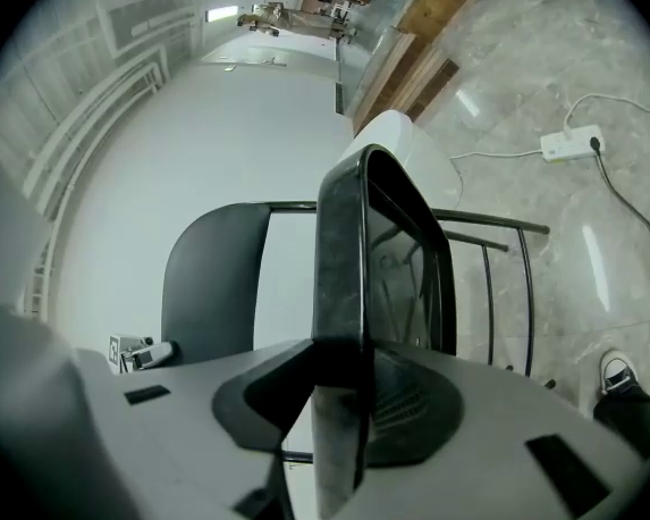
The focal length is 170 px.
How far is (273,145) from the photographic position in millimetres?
1193

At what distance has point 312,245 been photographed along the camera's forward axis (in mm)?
1079

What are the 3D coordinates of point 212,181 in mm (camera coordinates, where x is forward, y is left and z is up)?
(1002, 773, 535)

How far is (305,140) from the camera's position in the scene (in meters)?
1.287

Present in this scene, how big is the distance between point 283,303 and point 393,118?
3.253 feet

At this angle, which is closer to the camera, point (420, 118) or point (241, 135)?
point (420, 118)

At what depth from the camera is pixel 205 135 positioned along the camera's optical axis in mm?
1059

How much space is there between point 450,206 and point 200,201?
1420mm

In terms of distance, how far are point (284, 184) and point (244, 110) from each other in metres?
0.977

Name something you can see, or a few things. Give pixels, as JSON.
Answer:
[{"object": "backrest", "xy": [207, 275]}]

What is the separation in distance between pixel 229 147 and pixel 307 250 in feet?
3.367

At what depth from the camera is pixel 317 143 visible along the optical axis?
131.0 centimetres

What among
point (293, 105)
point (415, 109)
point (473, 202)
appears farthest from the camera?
point (293, 105)

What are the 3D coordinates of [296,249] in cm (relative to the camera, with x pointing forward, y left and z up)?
(104.8, 17.5, 6.6)

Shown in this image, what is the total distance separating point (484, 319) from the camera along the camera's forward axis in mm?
497

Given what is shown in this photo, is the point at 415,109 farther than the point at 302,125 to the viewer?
No

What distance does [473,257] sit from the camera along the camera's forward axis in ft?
1.877

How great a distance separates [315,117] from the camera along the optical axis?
1.402 meters
